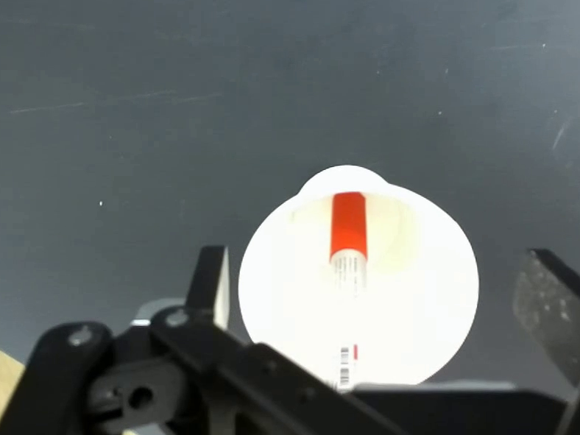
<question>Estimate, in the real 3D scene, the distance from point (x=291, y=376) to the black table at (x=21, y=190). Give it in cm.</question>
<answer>Around 28.4 centimetres.</answer>
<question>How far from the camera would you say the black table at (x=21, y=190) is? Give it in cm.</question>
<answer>Around 32.0 centimetres.</answer>
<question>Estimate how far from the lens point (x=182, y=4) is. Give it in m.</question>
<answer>Around 0.284 metres.</answer>
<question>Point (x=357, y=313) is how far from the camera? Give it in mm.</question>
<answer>Around 230 millimetres.</answer>
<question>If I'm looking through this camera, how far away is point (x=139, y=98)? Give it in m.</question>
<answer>Around 0.300 metres.</answer>
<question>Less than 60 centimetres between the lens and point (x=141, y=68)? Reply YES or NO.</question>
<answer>YES.</answer>
